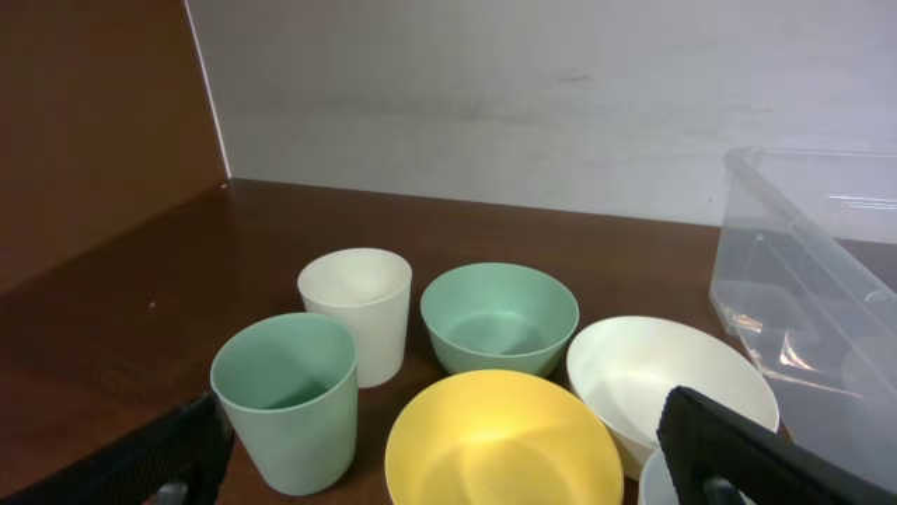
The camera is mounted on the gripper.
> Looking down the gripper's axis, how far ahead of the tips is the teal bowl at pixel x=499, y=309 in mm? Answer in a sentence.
The remaining forward travel before the fingers are even with the teal bowl at pixel x=499, y=309 is 275 millimeters.
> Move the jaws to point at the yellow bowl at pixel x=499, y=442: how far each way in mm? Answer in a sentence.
To point right at the yellow bowl at pixel x=499, y=442, I need to shift 32 millimeters to the right and 161 millimeters down.
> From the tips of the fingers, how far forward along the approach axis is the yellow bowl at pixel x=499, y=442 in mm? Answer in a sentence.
Projected onto the approach axis, the distance from the fingertips to the yellow bowl at pixel x=499, y=442 comes to 135 millimeters.
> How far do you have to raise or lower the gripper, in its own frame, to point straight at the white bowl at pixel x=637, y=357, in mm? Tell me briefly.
The gripper should go 147 millimeters down.
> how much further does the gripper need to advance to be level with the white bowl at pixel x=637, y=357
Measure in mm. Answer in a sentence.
Only counting the approach direction, the white bowl at pixel x=637, y=357 is forward of the fingertip plane by 202 millimeters.
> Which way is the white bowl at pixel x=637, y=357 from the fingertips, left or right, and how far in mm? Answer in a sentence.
To be in line with the white bowl at pixel x=637, y=357, the fingertips should slide 141 millimeters to the right.
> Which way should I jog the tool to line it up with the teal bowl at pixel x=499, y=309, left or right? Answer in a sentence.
Relative to my fingers, the teal bowl at pixel x=499, y=309 is on my right.
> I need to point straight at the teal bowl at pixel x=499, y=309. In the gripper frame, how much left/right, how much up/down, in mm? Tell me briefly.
Shift 44 millimeters to the right and 152 millimeters down.
